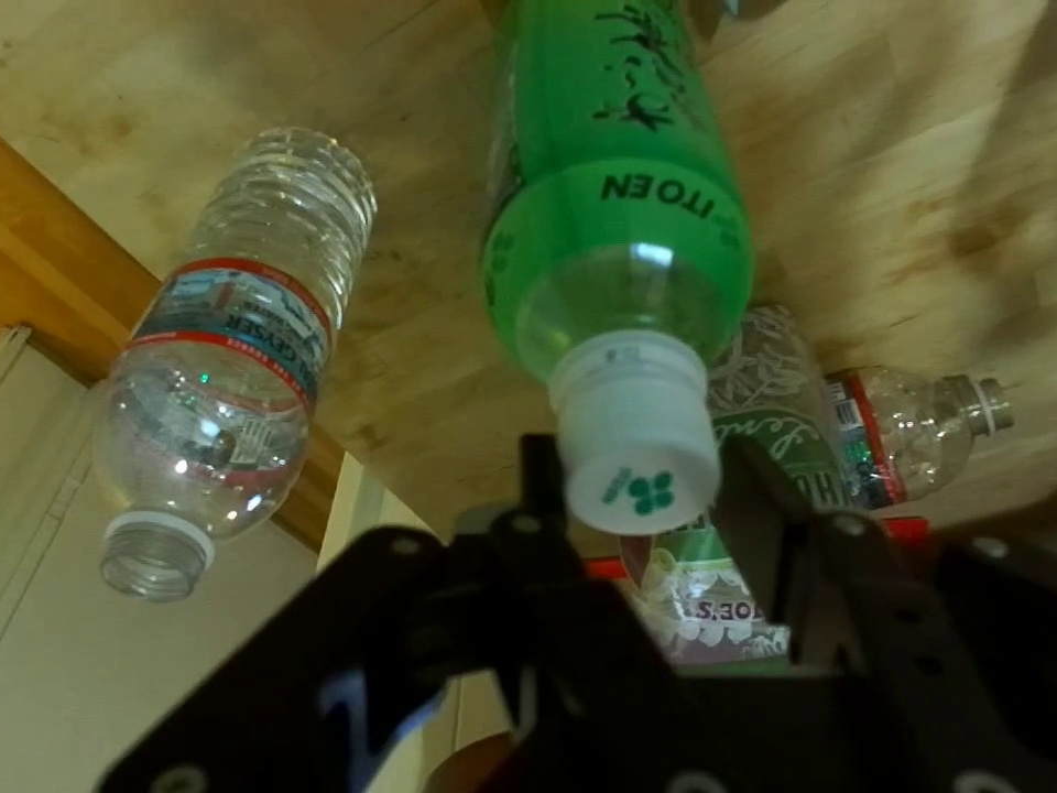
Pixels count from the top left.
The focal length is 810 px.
x, y, z in cm of the bottle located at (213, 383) relative to the camera (x right, y down, z forward)? (-8.0, -0.4, 23.2)
